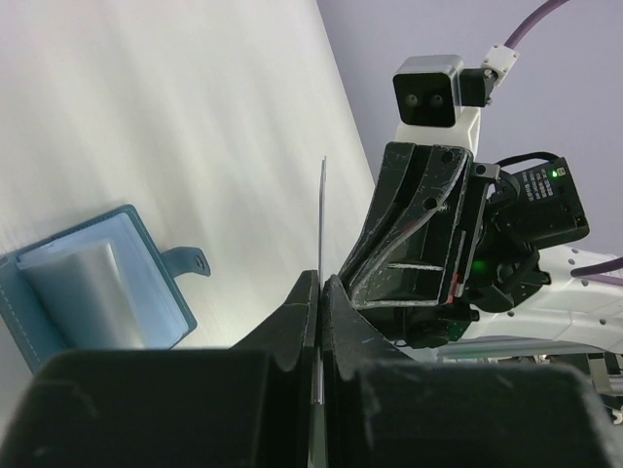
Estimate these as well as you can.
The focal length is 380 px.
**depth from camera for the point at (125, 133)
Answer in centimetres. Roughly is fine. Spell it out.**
Twenty-eight centimetres

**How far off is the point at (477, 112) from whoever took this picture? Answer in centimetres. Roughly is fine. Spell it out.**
Twenty-four centimetres

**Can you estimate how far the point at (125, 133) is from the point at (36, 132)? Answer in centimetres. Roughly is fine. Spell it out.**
Six centimetres

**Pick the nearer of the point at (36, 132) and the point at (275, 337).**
The point at (275, 337)

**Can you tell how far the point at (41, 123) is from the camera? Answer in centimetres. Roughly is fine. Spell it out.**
Twenty-three centimetres

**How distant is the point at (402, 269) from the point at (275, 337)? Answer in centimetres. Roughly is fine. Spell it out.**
Sixteen centimetres

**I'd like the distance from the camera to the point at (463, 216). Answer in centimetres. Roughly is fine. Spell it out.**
Twenty-five centimetres

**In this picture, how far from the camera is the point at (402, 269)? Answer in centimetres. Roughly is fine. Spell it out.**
Twenty-three centimetres

